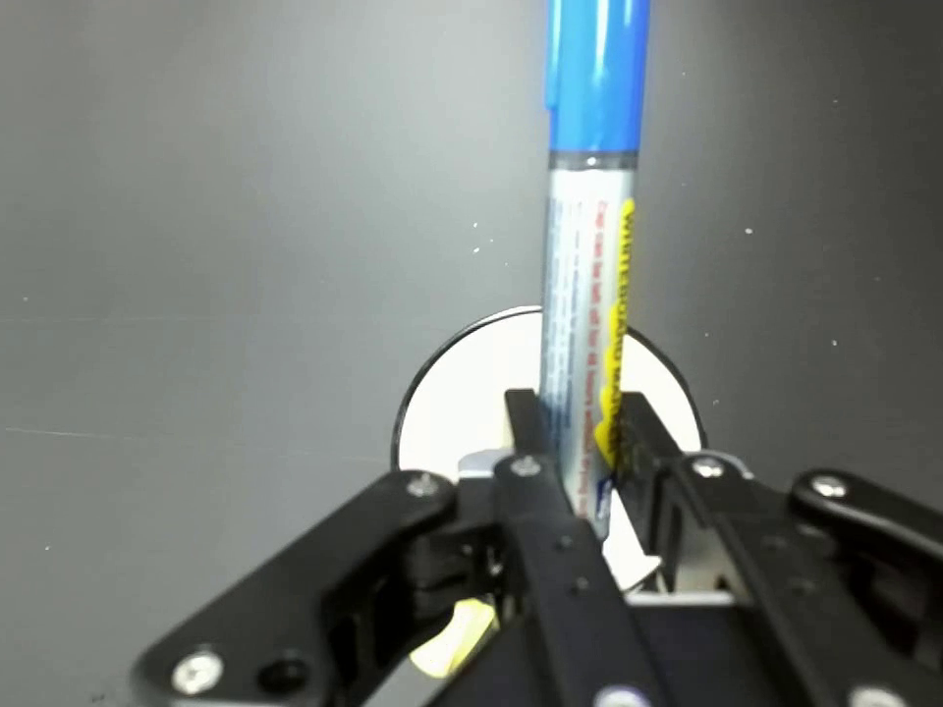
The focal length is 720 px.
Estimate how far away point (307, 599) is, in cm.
9.4
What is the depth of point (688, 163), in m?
0.331
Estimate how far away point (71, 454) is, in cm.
34.3
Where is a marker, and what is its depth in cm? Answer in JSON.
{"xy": [589, 264], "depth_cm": 14.6}
